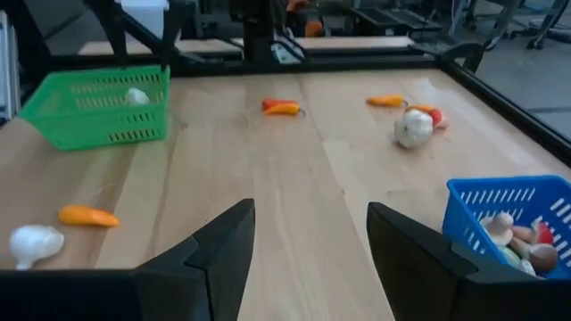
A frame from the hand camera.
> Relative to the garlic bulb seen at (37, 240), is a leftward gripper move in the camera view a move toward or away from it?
toward
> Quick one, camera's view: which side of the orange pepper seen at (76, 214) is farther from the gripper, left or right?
left
